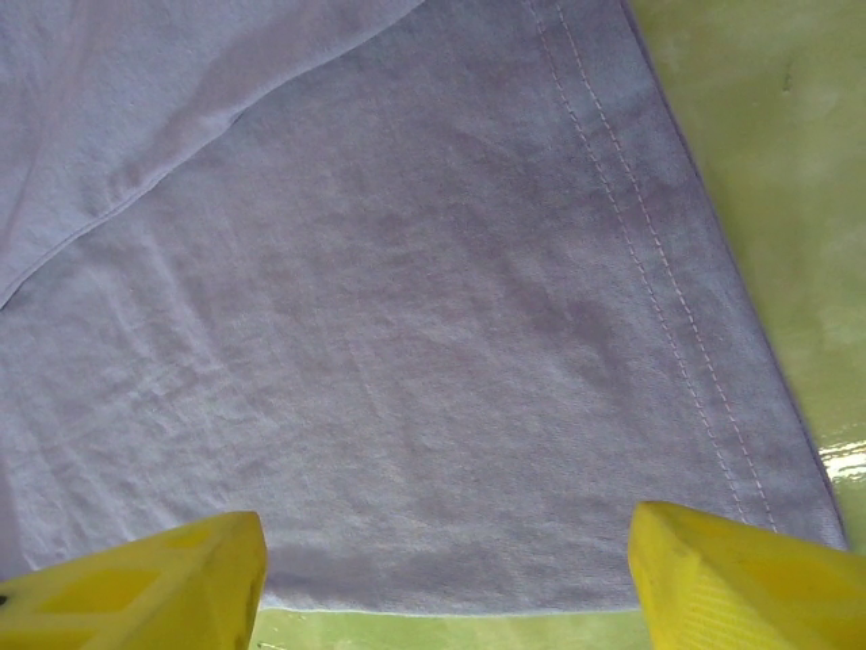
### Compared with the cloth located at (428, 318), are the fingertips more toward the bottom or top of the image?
bottom

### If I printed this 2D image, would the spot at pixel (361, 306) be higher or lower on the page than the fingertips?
higher

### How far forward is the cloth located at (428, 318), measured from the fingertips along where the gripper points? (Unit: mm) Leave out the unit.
82

